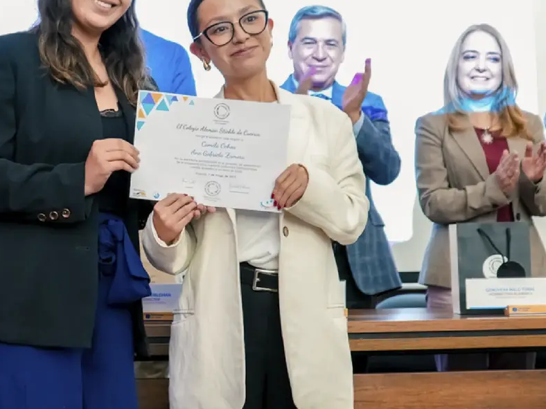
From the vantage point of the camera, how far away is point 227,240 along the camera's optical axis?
1909 mm

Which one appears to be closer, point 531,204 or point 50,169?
point 50,169

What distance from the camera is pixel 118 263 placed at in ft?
5.69

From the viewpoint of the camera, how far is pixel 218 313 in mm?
1872

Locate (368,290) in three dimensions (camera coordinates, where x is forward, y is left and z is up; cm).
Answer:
(316, -29, -26)

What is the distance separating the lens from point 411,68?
4.58m

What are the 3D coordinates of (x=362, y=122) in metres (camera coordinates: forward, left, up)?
(3.14, -0.27, 0.25)

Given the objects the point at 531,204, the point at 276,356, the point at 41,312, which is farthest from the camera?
the point at 531,204

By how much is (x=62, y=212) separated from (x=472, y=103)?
6.47 ft

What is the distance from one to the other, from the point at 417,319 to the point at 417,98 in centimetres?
236

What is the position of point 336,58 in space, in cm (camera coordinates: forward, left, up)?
(348, -21, 49)

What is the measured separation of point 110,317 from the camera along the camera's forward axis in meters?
1.74

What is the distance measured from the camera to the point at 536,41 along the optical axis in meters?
4.68

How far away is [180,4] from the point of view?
4.37 m

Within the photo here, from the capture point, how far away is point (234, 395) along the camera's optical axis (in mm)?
1861

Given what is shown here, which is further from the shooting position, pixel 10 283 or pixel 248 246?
pixel 248 246

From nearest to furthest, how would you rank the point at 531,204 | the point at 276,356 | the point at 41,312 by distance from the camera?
1. the point at 41,312
2. the point at 276,356
3. the point at 531,204

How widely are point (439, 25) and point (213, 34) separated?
2.80 meters

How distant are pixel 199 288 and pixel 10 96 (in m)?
0.50

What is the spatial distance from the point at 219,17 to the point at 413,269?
2.72 metres

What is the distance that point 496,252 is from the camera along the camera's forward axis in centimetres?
259

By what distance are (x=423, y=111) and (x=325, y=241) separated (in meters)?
2.70

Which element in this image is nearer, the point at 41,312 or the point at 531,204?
the point at 41,312
